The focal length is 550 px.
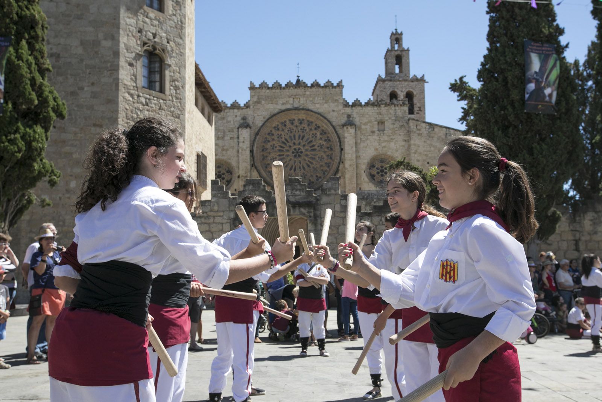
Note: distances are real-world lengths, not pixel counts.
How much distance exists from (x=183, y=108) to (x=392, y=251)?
55.4 feet

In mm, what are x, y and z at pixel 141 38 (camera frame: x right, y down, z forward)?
(-5494, -5591, 18984)

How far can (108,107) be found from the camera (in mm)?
18172

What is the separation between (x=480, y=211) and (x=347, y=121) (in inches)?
1409

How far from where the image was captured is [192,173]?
74.1 ft

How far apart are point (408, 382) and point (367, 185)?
33278 millimetres

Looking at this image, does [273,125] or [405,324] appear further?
[273,125]

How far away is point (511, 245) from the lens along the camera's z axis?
2.30 m

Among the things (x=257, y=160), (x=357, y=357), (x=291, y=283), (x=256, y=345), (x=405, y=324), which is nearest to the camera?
(x=405, y=324)

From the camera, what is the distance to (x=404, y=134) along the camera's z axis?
37812mm

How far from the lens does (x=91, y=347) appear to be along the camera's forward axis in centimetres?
217

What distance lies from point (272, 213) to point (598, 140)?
39.5 feet

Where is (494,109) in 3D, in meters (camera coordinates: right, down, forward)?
(6.62, -3.13, 18.83)

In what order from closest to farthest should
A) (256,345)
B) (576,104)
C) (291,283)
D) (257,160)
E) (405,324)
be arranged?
1. (405,324)
2. (256,345)
3. (291,283)
4. (576,104)
5. (257,160)

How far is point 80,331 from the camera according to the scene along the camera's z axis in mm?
2195

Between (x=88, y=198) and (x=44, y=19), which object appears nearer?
(x=88, y=198)

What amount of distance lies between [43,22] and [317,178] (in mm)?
23853

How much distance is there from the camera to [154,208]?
2.29m

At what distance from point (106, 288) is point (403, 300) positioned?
156 cm

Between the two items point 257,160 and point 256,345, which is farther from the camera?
point 257,160

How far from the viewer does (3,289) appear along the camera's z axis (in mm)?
7809

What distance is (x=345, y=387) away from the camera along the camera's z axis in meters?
6.21

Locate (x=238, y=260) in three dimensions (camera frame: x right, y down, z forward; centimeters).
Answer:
(-30, 28, 265)
